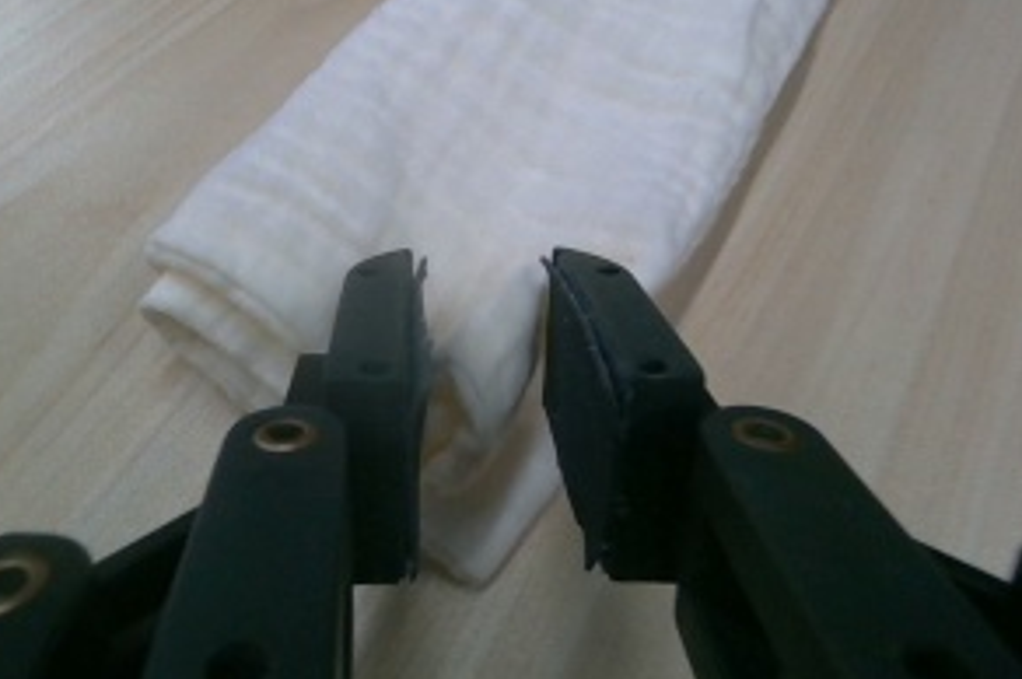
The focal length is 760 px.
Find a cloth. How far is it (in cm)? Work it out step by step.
Location: (530, 113)
Opposite edges: (383, 3), (700, 234)
Size in pixels = √((700 − 383)² + (234 − 3)²) = 392 px
Real size ≈ 7.7 cm
Distance from the camera = focal length × real size / size in pixels = 760 × 7.7 / 392 = 14.9 cm
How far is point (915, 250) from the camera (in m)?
0.14
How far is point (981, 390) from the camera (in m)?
0.13
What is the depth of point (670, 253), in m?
0.12
